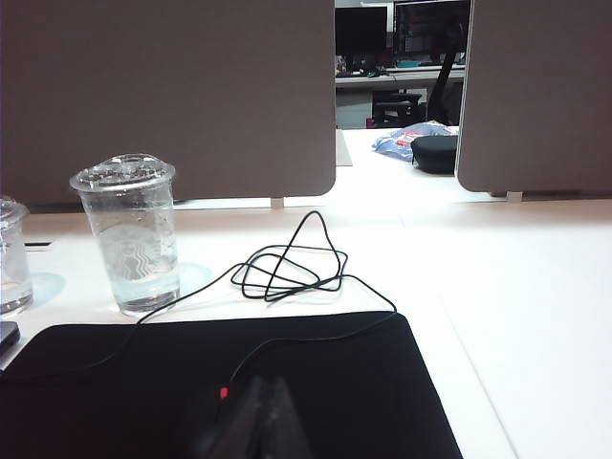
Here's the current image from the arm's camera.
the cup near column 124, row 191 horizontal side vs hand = left
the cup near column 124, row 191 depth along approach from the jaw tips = 28.9 cm
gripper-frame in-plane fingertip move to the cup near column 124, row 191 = left: 16.6 cm, then down: 9.7 cm
